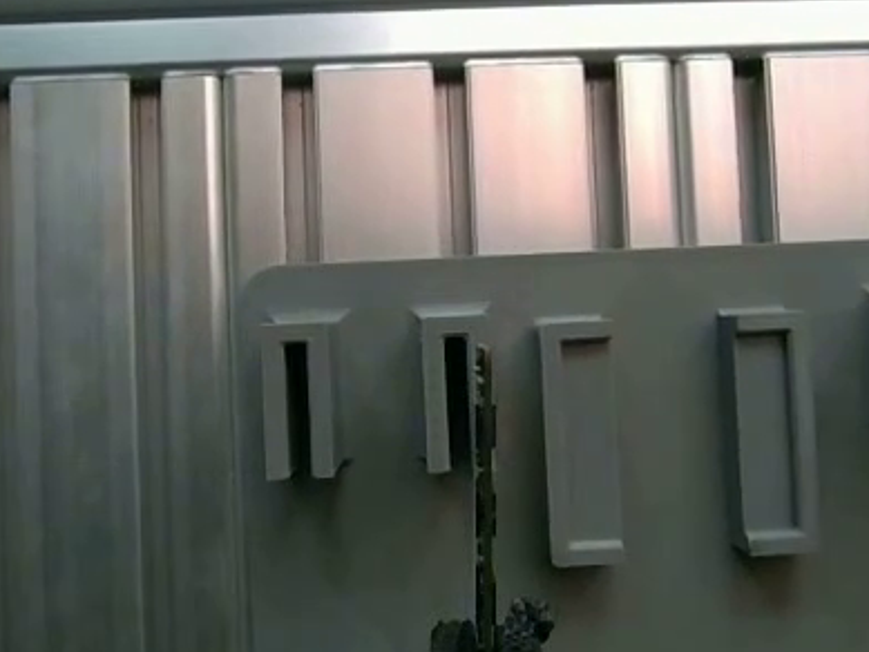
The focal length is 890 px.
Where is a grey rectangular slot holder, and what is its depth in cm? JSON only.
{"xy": [771, 472], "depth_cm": 21.3}
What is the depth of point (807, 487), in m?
0.211
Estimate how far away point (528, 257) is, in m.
0.223
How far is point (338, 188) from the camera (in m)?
0.229
